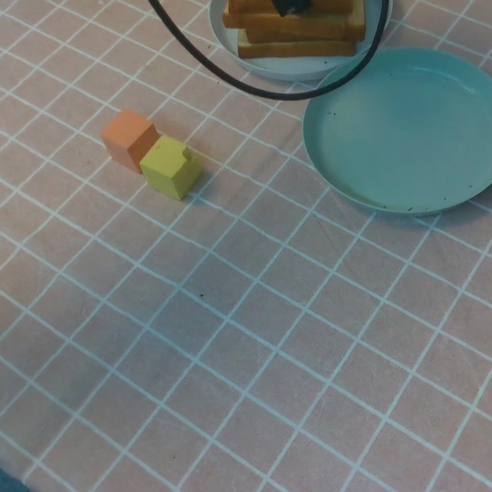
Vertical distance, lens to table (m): 0.449
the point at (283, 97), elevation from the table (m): 0.018
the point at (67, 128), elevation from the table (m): 0.000
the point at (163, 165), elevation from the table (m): 0.033
